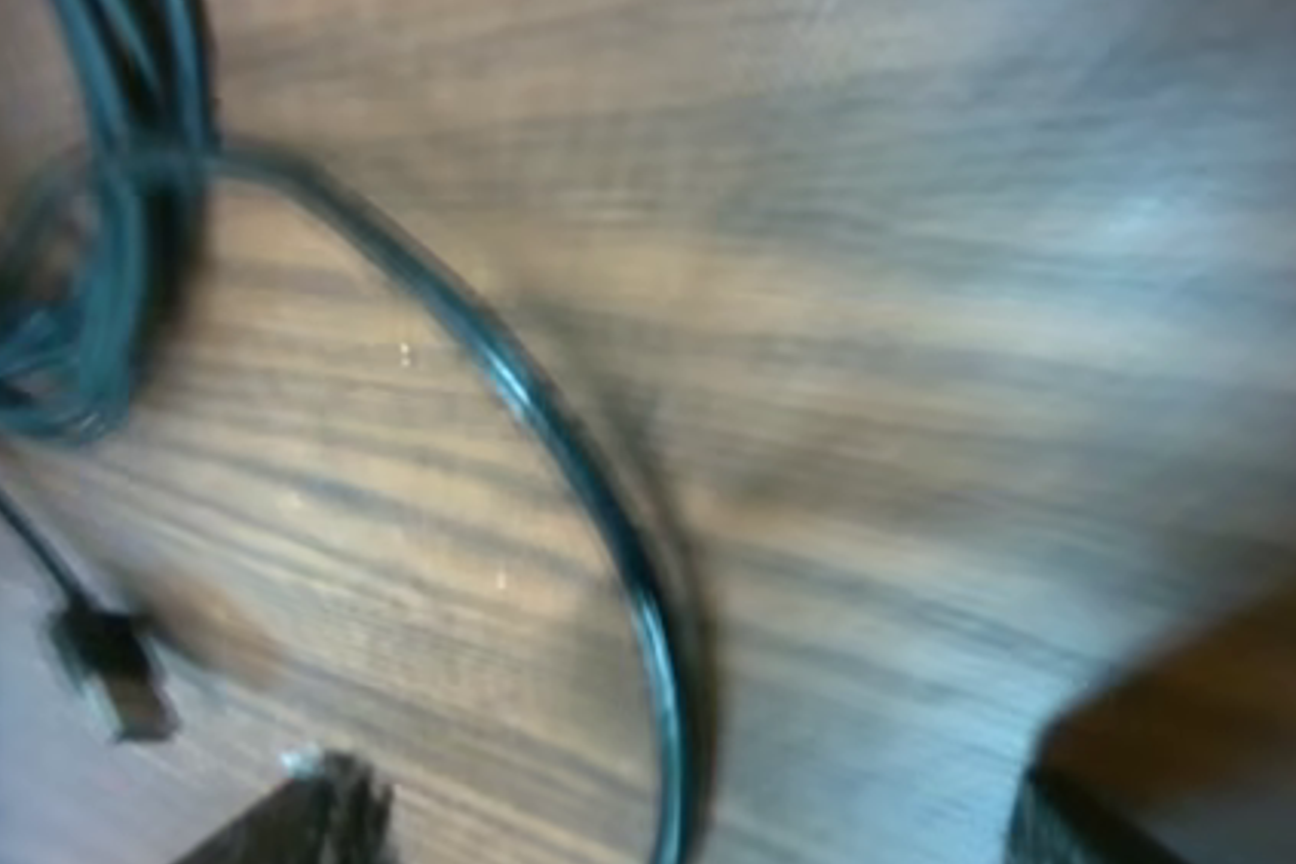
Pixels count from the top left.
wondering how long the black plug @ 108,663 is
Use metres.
0.024
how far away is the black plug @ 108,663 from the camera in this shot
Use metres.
0.165
